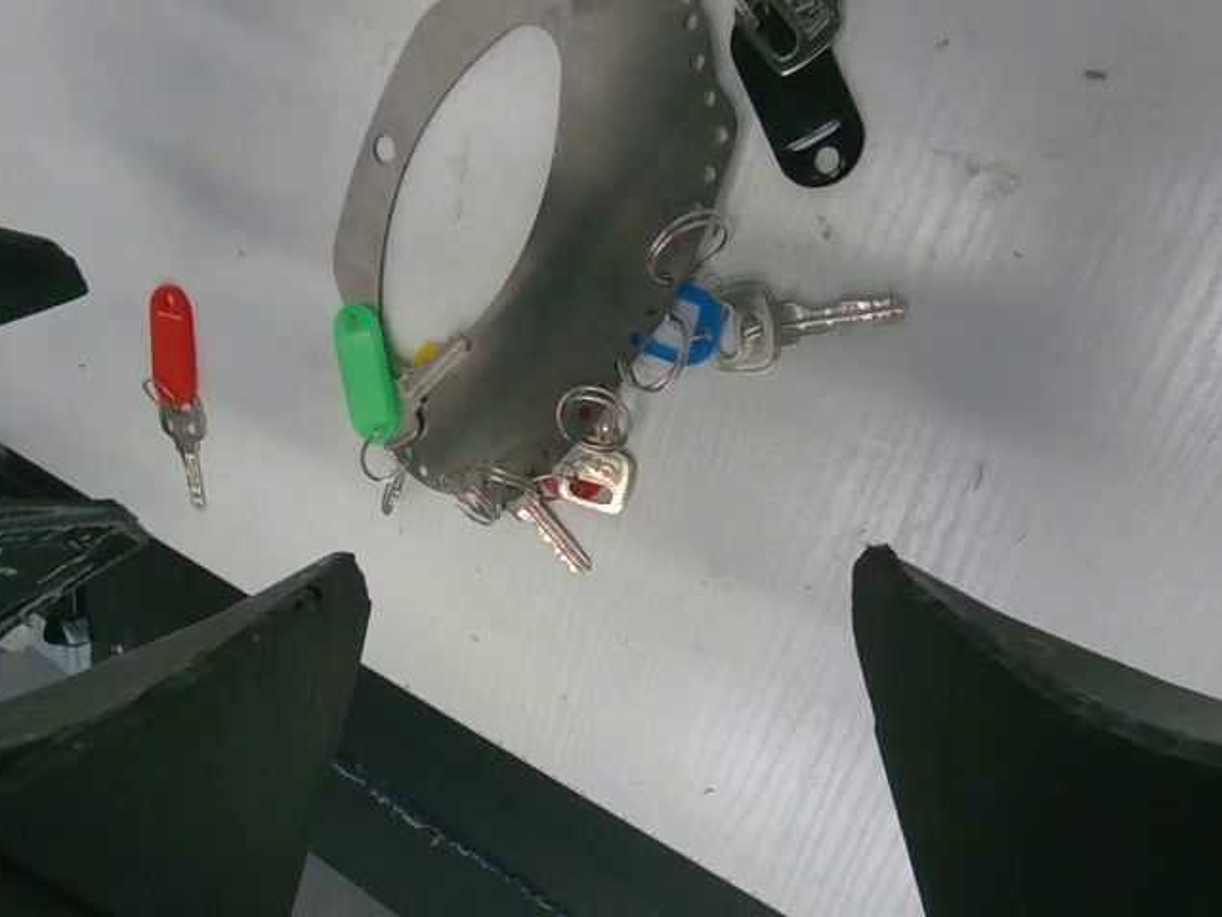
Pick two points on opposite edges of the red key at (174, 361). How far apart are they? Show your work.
Real size ≈ 4.9 cm
Edges: (170, 285), (177, 407)
Size in the image = sqrt((177 - 170)^2 + (407 - 285)^2) = 122 px
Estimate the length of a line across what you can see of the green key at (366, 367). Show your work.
Real size ≈ 4.9 cm
Edges: (353, 302), (382, 442)
Size in the image = sqrt((382 - 353)^2 + (442 - 302)^2) = 143 px
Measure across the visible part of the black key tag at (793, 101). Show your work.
Real size ≈ 2.2 cm
Edges: (759, 116), (845, 79)
Size in the image = sqrt((845 - 759)^2 + (116 - 79)^2) = 94 px
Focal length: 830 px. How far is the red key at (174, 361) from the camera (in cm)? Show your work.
Distance = focal length * real size / size in the image = 830 * 4.9 / 122 = 33.3 cm
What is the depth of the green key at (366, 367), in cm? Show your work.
Distance = focal length * real size / size in the image = 830 * 4.9 / 143 = 28.4 cm
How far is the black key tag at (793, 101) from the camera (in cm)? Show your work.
Distance = focal length * real size / size in the image = 830 * 2.2 / 94 = 19.4 cm
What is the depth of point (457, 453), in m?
0.275
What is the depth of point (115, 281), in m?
0.342
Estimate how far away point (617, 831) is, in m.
0.301
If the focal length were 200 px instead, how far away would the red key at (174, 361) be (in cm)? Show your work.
Distance = focal length * real size / size in the image = 200 * 4.9 / 122 = 8.0 cm
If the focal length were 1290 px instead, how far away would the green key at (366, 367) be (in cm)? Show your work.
Distance = focal length * real size / size in the image = 1290 * 4.9 / 143 = 44.2 cm
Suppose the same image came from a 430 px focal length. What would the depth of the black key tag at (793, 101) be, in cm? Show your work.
Distance = focal length * real size / size in the image = 430 * 2.2 / 94 = 10.1 cm
